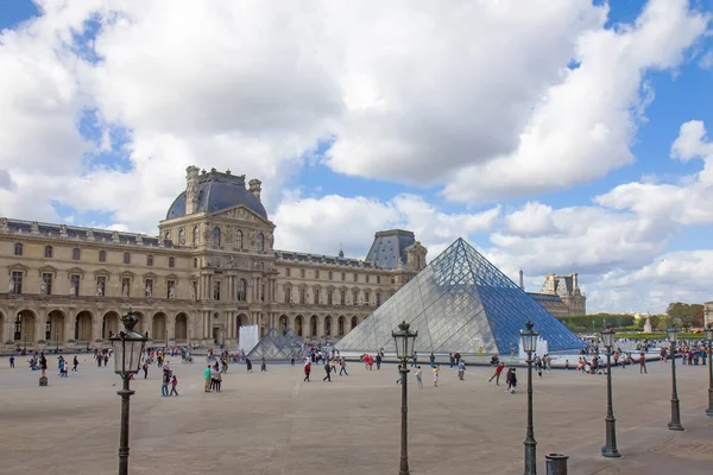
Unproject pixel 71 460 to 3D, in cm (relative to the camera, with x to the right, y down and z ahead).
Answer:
(-511, 400, 1202)

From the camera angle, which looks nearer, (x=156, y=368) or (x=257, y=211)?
(x=156, y=368)

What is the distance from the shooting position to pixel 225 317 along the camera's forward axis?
68625 millimetres

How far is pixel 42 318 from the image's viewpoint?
5509 cm

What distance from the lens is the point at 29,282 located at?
56.0 meters

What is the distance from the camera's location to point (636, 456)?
1246cm

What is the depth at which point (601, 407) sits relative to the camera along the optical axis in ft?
63.7

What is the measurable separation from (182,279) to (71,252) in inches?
465

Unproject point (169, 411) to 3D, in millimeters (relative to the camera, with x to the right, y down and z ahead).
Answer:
(-5179, 4817, 18531)

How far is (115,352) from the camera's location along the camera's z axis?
8266 millimetres

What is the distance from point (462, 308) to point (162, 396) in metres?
26.7

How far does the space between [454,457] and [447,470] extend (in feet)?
3.44

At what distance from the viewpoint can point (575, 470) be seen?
11.3m

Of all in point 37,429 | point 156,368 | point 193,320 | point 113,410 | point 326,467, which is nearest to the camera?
point 326,467

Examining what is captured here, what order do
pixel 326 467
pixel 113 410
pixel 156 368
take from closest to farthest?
pixel 326 467 → pixel 113 410 → pixel 156 368

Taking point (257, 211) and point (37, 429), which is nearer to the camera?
point (37, 429)

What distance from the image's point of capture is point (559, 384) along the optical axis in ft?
88.7

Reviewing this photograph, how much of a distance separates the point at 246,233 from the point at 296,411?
179ft

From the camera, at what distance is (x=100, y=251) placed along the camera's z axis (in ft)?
201

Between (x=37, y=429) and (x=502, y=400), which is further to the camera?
(x=502, y=400)

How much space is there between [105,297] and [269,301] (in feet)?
63.8

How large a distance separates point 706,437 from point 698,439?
0.48 m

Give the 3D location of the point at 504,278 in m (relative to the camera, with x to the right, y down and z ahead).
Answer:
(11.22, 3.11, 50.78)
